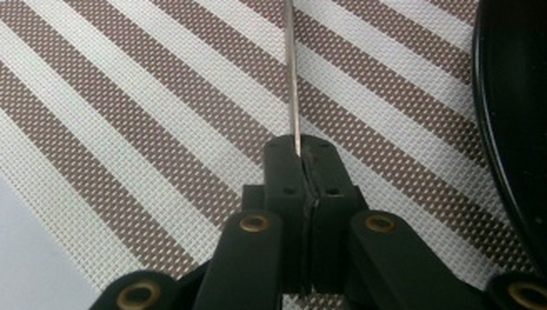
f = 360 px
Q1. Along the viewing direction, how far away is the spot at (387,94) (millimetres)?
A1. 123 mm

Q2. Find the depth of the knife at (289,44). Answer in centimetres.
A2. 12.9 cm

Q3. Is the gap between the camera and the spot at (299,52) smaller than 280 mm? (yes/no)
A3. yes

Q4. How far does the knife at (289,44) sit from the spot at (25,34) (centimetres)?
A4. 10.5 cm

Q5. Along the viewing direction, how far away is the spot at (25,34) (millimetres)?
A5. 139 mm

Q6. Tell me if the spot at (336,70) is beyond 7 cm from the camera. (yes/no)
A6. yes

